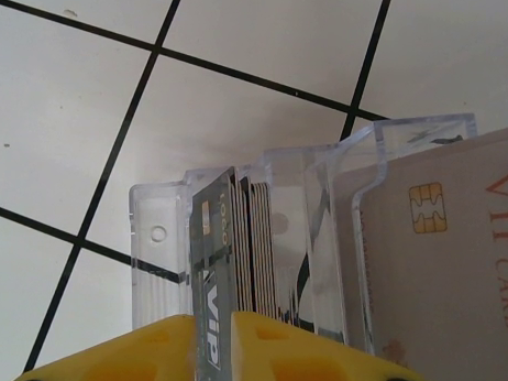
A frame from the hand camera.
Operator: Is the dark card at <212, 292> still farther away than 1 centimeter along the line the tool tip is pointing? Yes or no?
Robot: yes
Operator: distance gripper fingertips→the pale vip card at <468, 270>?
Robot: 54 millimeters
